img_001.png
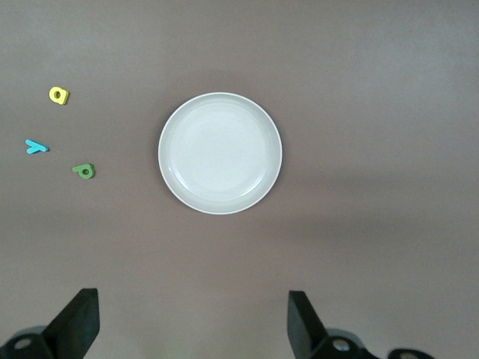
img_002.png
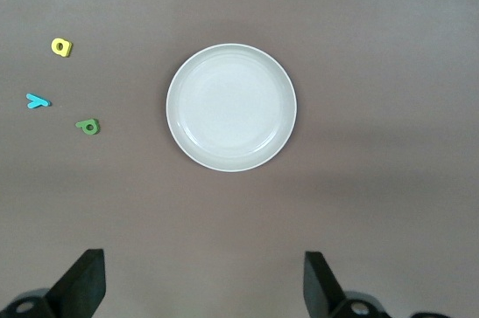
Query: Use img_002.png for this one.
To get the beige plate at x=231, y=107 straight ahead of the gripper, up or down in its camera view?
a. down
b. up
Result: b.
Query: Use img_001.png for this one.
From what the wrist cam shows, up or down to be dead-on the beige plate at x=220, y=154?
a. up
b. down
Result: a.
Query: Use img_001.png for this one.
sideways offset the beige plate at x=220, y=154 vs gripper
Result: right 1.9 centimeters
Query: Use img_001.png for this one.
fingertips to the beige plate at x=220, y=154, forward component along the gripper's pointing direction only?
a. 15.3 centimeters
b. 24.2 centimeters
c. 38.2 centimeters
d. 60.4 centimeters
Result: c.
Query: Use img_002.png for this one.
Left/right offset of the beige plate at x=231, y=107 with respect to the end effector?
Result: right 1.7 centimeters
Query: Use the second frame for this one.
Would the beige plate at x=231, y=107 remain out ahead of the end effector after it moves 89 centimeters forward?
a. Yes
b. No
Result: b.
